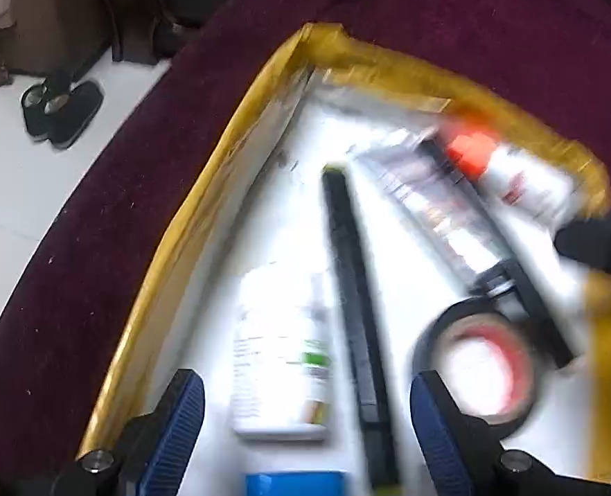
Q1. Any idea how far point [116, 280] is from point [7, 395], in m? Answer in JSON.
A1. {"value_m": 0.069}

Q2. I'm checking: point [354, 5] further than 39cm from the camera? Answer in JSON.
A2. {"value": false}

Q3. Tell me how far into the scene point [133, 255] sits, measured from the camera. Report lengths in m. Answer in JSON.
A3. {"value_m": 0.168}

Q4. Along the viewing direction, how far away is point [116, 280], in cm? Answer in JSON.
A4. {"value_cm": 16.2}

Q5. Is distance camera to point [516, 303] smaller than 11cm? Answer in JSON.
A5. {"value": false}

